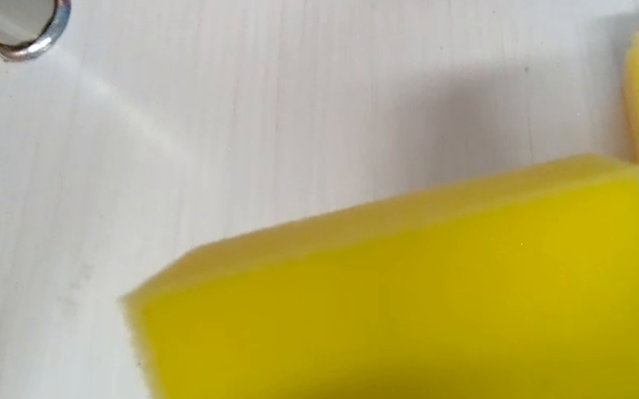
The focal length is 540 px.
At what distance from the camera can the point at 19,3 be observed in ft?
0.727

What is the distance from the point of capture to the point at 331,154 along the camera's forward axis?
0.166 metres

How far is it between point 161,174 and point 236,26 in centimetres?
5.2

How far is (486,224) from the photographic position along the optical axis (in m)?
0.067

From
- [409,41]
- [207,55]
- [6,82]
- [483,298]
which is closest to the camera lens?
[483,298]

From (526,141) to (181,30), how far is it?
126mm

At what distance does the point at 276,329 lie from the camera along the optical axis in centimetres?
7.4

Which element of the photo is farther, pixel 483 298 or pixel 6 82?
pixel 6 82

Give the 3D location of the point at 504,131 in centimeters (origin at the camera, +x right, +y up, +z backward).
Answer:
(5.2, 1.8, -14.5)

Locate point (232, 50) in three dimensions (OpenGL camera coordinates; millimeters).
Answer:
(-26, 46, -194)

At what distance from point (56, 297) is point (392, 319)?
147 mm

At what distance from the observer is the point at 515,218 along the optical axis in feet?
0.219

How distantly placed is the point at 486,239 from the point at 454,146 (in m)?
0.086

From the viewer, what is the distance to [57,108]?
8.55 inches

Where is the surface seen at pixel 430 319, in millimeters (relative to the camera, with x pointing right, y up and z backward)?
(15, -15, -69)

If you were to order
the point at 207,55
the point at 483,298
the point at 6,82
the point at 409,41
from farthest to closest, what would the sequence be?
1. the point at 6,82
2. the point at 207,55
3. the point at 409,41
4. the point at 483,298

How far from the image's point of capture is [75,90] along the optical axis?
0.217 metres

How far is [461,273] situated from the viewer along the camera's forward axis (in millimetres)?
68

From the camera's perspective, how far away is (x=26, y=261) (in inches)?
7.88

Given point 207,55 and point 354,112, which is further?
point 207,55

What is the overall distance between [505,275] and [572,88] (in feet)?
0.309

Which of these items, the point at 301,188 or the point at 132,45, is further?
the point at 132,45

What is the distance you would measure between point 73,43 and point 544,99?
0.170m
